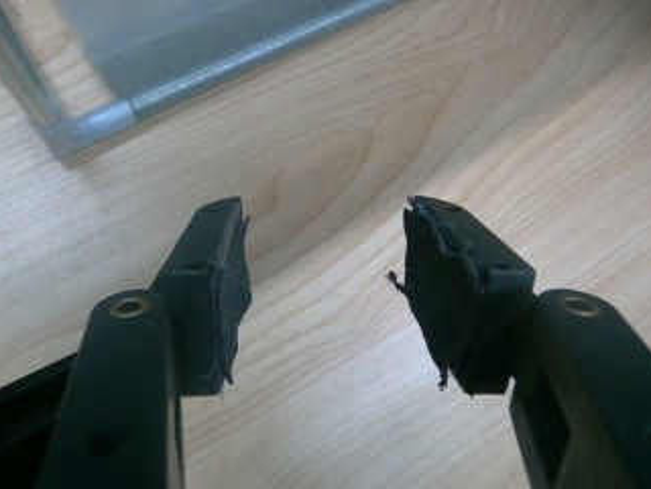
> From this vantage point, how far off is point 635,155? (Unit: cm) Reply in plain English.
Point 635,155 has a depth from the camera of 24 cm.
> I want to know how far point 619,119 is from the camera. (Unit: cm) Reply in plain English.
Point 619,119 lies at roughly 24 cm from the camera.
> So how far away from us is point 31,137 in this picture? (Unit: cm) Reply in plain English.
The depth at point 31,137 is 17 cm.
